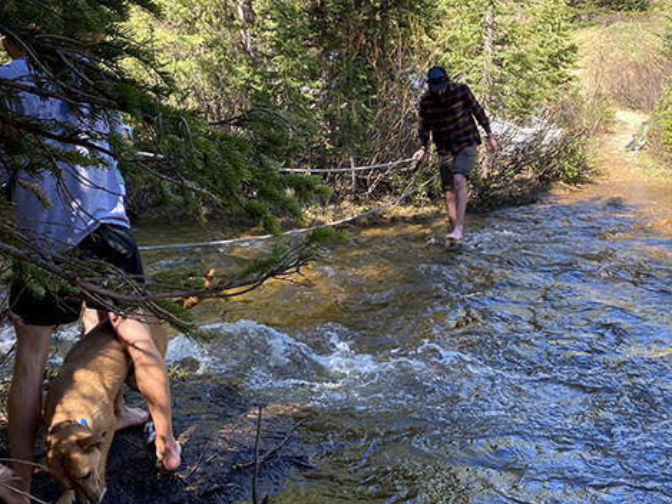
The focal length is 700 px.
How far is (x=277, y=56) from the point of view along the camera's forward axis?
35.9 feet

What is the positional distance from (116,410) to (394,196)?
8.17 meters

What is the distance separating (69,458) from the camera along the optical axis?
9.94 ft

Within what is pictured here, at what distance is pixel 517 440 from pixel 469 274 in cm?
386

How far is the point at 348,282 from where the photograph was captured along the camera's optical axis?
7.65m

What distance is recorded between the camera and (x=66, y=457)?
119 inches

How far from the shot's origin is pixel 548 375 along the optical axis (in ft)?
16.8

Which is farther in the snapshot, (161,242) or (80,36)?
(161,242)

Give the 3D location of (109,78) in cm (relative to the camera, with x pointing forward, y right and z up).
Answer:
(206, -65, 51)

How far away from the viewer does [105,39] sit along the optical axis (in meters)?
2.07

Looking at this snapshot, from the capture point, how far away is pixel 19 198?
3004 mm

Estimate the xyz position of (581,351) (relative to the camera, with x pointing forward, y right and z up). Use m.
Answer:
(5.56, 1.99, -0.81)

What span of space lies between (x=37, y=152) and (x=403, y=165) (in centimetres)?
925

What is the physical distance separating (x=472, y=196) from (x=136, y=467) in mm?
8998

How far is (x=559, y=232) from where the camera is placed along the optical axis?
10.00m

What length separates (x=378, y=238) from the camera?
9.73m

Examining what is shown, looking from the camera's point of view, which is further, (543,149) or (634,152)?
(634,152)

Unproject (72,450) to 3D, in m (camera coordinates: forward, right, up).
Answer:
(3.02, -1.07, -0.81)

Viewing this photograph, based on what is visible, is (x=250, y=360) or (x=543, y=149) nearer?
(x=250, y=360)

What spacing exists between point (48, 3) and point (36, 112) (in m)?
0.86

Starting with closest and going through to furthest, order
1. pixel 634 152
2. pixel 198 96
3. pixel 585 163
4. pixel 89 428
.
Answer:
1. pixel 89 428
2. pixel 198 96
3. pixel 585 163
4. pixel 634 152

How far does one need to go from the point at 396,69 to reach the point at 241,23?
3.93 metres

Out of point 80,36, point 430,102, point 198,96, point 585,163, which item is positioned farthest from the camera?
point 585,163
